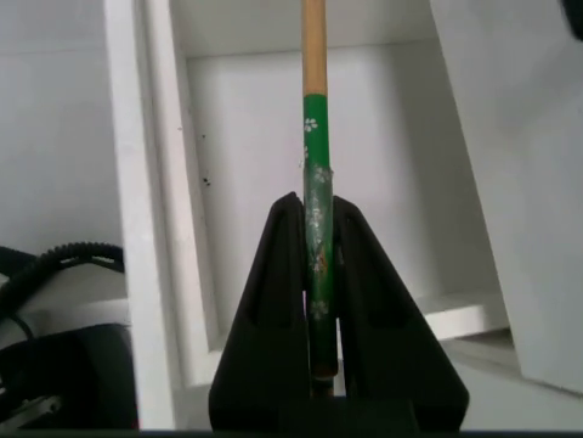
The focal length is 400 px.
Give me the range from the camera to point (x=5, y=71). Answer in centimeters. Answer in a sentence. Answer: Point (x=5, y=71) sits 75.4 centimeters from the camera.
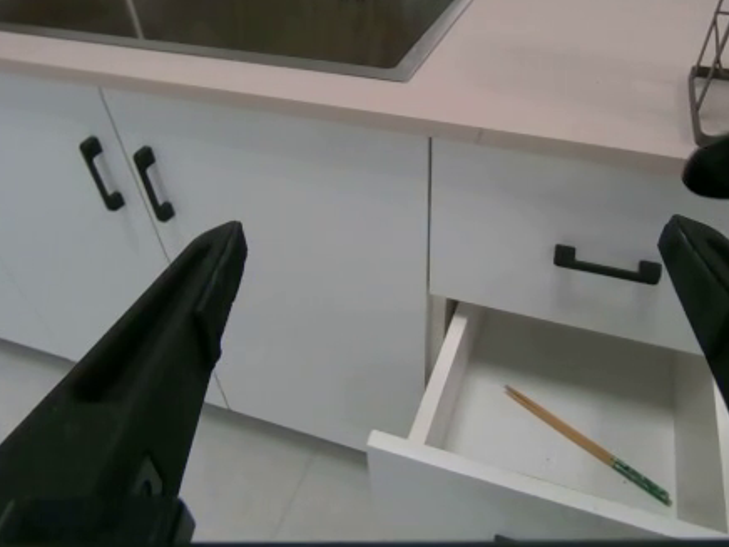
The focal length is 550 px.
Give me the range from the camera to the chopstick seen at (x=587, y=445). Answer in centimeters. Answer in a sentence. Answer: The chopstick seen at (x=587, y=445) sits 66.6 centimeters from the camera.
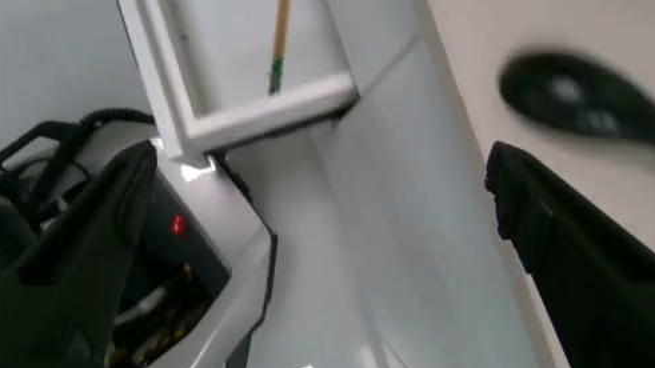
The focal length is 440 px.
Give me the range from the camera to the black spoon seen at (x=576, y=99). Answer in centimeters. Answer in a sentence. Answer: The black spoon seen at (x=576, y=99) sits 19.9 centimeters from the camera.
